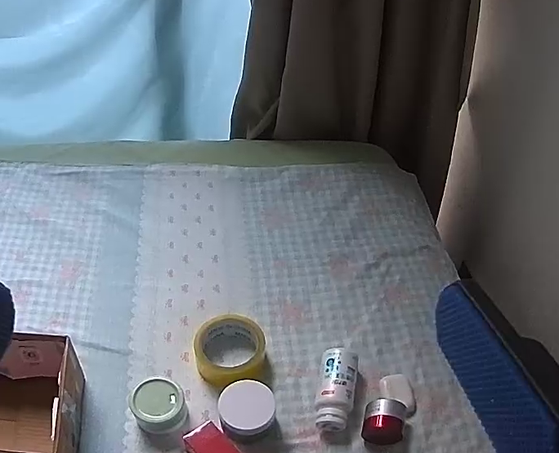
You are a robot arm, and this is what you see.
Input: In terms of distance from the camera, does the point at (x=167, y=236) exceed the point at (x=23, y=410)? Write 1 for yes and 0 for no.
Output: 1
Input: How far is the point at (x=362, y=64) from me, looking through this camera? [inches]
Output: 38.8 inches, roughly.
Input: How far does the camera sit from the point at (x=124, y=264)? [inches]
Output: Its depth is about 30.9 inches.
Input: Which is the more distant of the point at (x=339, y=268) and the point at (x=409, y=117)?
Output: It would be the point at (x=409, y=117).
